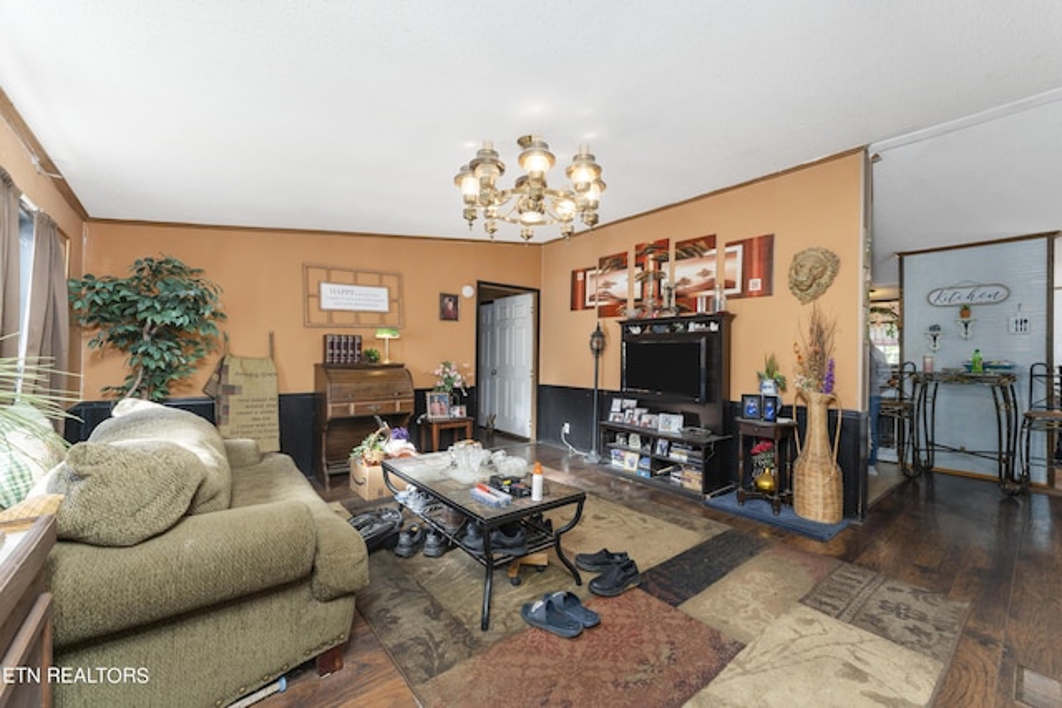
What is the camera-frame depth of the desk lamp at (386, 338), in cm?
466.4
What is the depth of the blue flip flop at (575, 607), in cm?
205.9
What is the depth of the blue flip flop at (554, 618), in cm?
199.3
